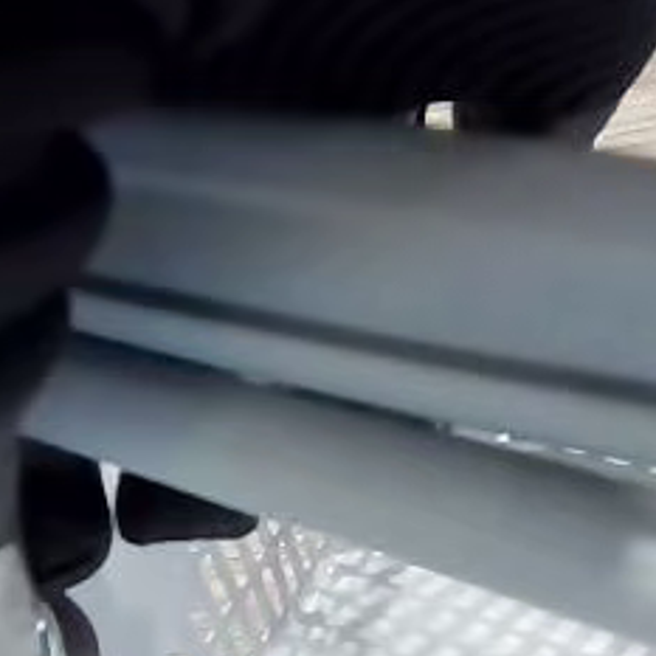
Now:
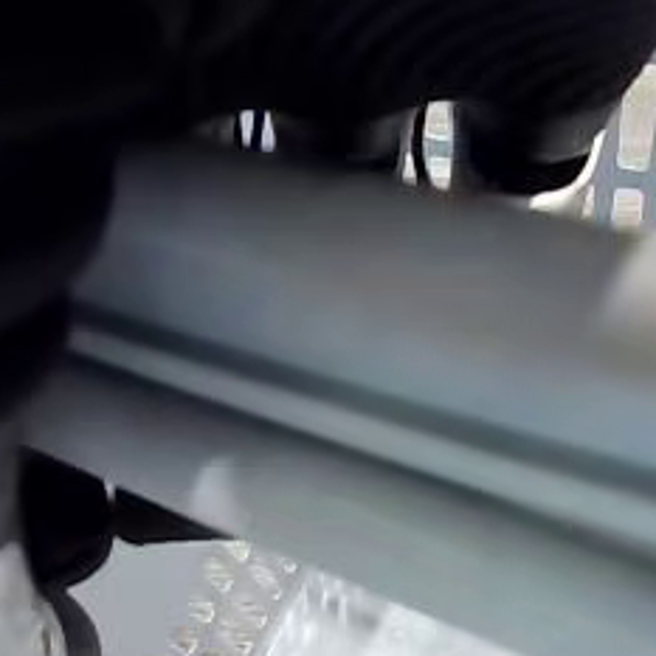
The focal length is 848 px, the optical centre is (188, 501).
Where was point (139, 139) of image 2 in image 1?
on the gripper
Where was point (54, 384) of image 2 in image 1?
on the gripper
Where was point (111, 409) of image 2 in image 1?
on the gripper
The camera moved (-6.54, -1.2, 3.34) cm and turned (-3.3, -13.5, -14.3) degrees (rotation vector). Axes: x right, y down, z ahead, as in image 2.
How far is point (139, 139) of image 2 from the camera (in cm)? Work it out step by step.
Match in image 1: it moves with the camera, so can't triangulate
Depth by eye ≈ 7.0 cm
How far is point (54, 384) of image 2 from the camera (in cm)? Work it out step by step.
Match in image 1: it moves with the camera, so can't triangulate
Depth by eye ≈ 7.9 cm
